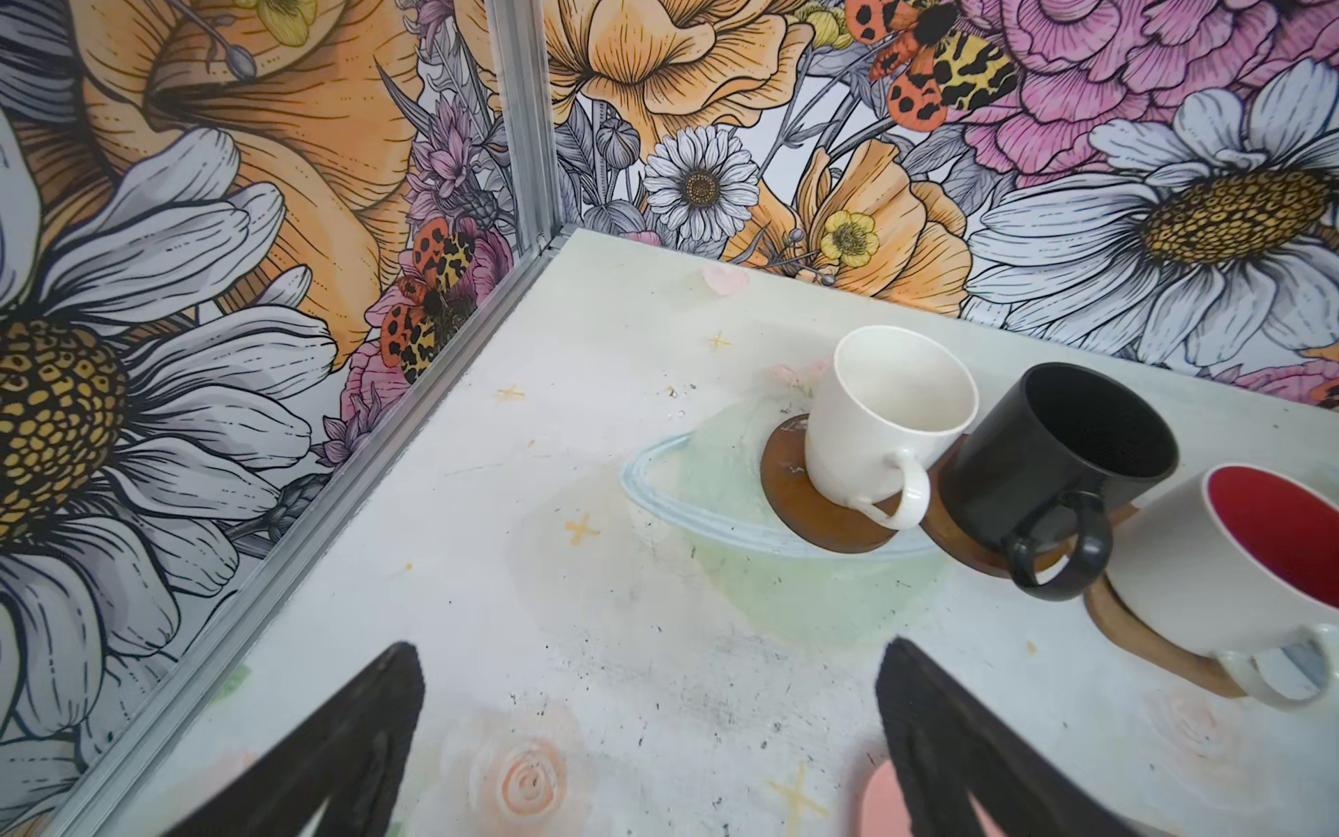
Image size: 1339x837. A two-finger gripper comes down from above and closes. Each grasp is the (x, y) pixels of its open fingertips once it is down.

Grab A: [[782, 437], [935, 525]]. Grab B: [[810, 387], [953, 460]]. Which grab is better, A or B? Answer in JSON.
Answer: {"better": "B", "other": "off_balance"}

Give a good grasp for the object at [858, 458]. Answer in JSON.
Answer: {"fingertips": [[812, 382], [952, 460]]}

